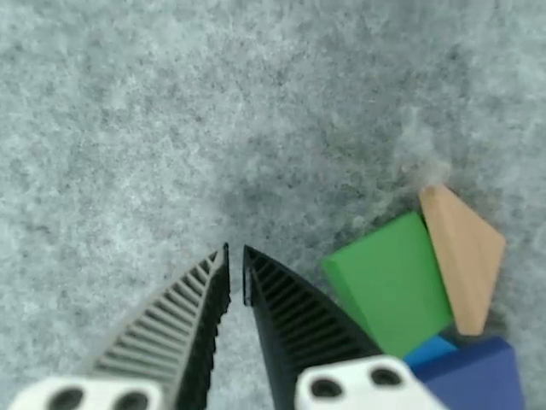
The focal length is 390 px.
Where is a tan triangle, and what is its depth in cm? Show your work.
Location: (461, 251)
Endpoints: (438, 265), (504, 245)
Apparent size = √((504 − 438)² + (265 − 245)²) = 69 px
Physical size ≈ 2.1 cm
Depth = focal length × physical size / apparent size = 390 × 2.1 / 69 = 11.9 cm
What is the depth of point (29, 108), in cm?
12.1
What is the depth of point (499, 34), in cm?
12.0
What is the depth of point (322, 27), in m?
0.12
